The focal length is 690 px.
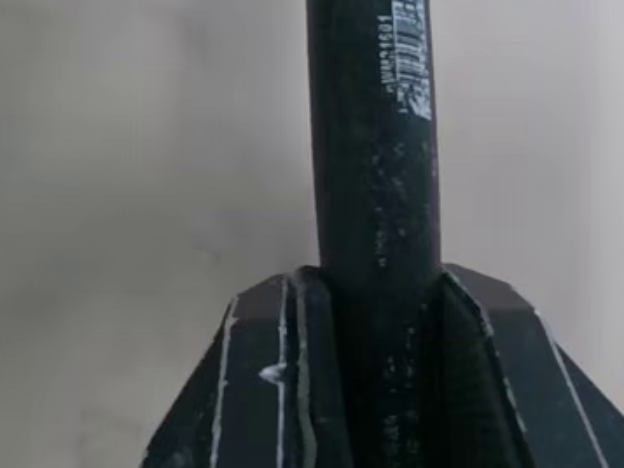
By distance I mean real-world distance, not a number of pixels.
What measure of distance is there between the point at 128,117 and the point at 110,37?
1.3cm

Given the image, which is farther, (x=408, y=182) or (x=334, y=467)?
(x=408, y=182)

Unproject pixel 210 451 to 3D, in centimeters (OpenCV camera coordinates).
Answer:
(-0.9, 1.9, 6.0)

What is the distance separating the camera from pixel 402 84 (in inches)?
3.36

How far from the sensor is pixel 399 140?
0.279 ft

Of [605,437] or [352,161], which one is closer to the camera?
[605,437]

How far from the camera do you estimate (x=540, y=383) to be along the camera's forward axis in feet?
0.216

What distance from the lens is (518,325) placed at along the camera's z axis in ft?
0.238

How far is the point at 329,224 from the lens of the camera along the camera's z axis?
86mm

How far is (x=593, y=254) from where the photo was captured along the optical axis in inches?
5.12

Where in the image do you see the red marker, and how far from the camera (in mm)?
(369, 114), 85 mm

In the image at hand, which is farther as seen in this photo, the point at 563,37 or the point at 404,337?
the point at 563,37

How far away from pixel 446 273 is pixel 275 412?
0.110 feet

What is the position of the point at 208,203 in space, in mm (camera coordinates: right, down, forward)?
(-16, -5, 107)

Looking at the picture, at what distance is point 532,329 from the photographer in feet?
0.236

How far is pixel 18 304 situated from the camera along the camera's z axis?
9.7 centimetres

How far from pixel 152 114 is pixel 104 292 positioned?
0.028 m
